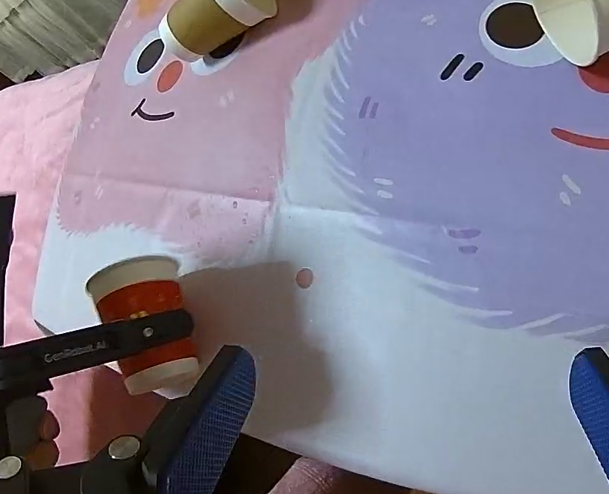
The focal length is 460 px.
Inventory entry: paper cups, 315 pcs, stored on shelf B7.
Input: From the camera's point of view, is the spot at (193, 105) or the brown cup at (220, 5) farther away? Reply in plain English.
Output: Between the brown cup at (220, 5) and the spot at (193, 105), the one lying at greater depth is the spot at (193, 105).
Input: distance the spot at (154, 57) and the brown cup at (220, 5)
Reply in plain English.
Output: Between the spot at (154, 57) and the brown cup at (220, 5), the distance is 149 mm.
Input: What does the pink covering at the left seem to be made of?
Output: Soft fabric
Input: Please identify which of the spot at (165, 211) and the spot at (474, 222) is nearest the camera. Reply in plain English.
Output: Comparing the spot at (165, 211) and the spot at (474, 222), the smaller distance from the camera belongs to the spot at (474, 222).
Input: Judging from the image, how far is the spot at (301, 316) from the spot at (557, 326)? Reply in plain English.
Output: Straight-line distance, the spot at (301, 316) to the spot at (557, 326): 156 mm.
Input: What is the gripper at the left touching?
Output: A red and white cup
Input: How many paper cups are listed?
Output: The entry lists 315 paper cups.
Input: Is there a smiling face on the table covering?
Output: Yes, there is
